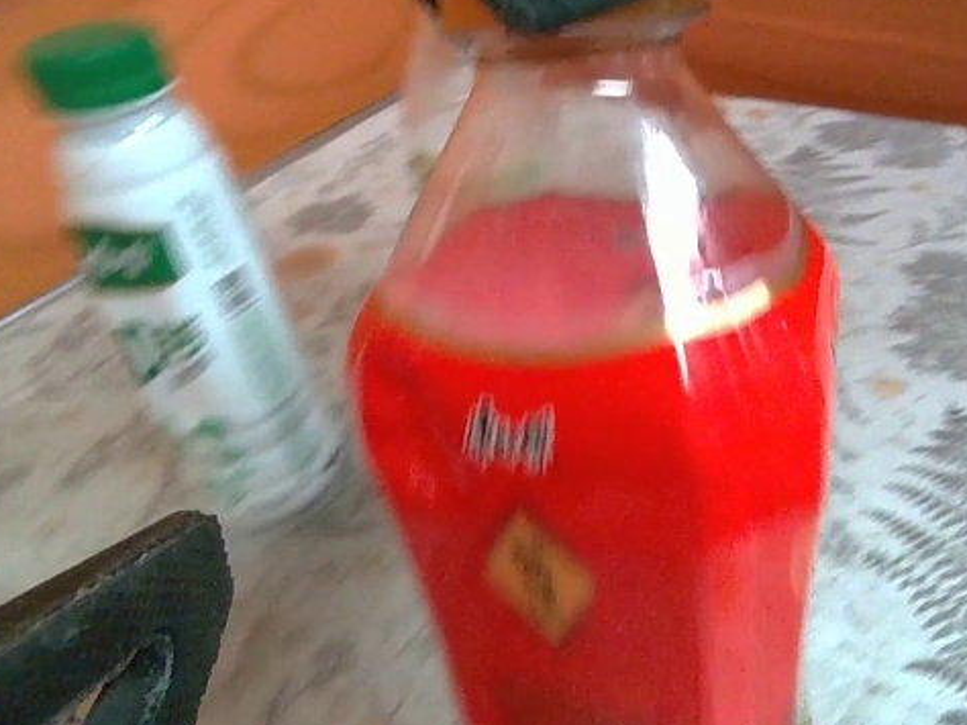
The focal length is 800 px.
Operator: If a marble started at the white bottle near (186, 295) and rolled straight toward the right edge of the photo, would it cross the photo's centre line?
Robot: yes
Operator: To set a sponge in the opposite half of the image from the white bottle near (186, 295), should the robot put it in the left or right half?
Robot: right
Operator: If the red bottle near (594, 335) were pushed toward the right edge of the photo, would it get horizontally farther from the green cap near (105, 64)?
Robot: yes
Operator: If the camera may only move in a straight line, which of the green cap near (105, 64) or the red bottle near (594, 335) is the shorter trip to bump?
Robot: the red bottle
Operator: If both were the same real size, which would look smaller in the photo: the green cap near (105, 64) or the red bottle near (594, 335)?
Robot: the green cap
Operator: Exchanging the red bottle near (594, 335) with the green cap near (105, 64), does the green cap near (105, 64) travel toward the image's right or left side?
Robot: right
